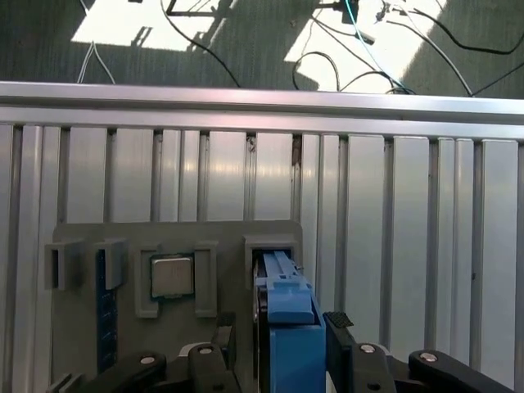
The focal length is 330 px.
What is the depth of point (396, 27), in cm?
113.8
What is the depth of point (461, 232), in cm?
28.2
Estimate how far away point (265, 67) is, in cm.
112.6
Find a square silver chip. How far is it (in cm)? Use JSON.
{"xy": [172, 276], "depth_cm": 25.8}
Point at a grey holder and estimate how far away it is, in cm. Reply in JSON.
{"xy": [82, 237], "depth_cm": 26.6}
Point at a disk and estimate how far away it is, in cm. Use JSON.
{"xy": [287, 322], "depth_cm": 12.4}
